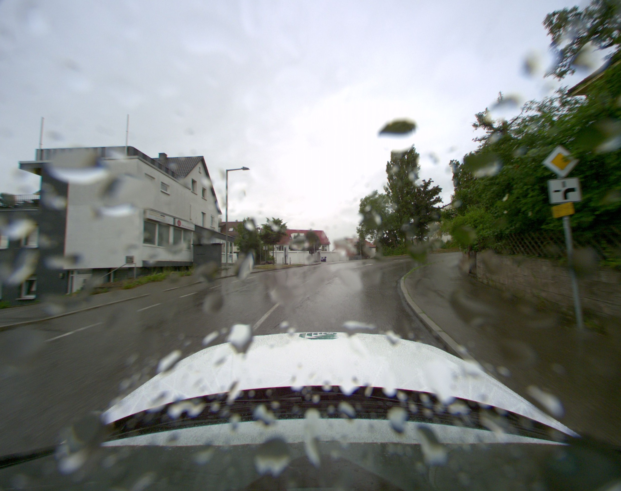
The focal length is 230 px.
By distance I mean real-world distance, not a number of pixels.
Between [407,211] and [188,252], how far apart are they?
35208 mm

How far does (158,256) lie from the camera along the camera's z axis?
14827 mm

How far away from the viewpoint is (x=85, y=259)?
1312cm

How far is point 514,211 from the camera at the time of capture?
18.2 feet

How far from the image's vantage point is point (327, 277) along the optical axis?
39.9 feet

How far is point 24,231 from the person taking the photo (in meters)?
13.6

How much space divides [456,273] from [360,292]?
5.84 m

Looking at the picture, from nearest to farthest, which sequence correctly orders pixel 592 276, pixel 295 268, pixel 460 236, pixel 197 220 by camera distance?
pixel 592 276
pixel 460 236
pixel 295 268
pixel 197 220

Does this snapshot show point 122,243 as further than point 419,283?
Yes

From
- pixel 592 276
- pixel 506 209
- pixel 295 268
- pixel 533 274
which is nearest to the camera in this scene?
pixel 592 276

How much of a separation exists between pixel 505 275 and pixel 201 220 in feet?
81.7

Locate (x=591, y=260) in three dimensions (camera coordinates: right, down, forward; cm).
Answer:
(474, 28, 399)

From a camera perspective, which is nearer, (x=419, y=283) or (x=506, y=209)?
(x=506, y=209)

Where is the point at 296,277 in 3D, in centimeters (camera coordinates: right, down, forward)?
(-101, 183, 1313)

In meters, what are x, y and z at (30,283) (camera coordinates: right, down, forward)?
(-16.61, 2.24, 13.55)

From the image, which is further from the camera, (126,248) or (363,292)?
(126,248)

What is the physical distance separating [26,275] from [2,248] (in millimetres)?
2305

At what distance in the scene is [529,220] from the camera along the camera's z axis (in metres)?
5.85

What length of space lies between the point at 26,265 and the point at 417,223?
4602 centimetres

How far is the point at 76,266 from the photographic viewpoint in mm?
13074

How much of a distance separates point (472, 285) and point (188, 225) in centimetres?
1840

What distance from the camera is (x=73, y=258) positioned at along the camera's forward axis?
13.1 metres

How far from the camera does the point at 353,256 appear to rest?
7344 centimetres
